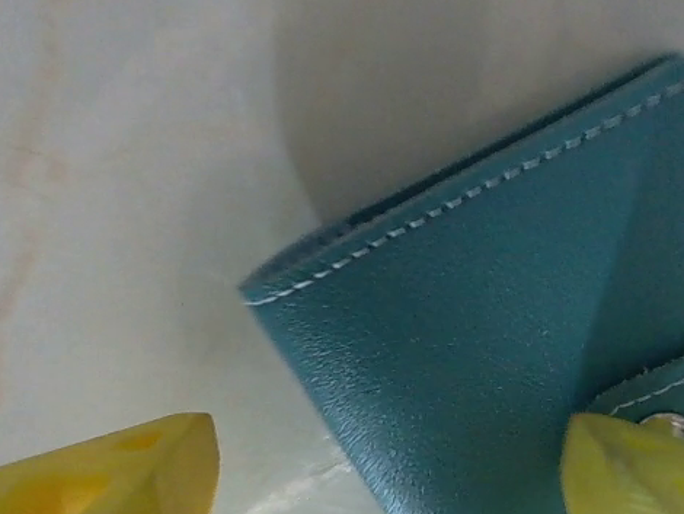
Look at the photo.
> At what distance from the camera does the teal wallet located at (533, 372) appear?
around 3.6 in
> Pixel (32, 364) — depth?
around 4.4 in
> Checking: how far is the teal wallet located at (533, 372) from pixel (130, 337)?
around 2.8 in
> Pixel (315, 345) is how far from the camera?
around 3.6 in
> Measure the straight-line distance from pixel (301, 64) to pixel (315, 345).
around 1.7 in
> From where this photo was taken, how far away is pixel (256, 157)?
around 3.7 in
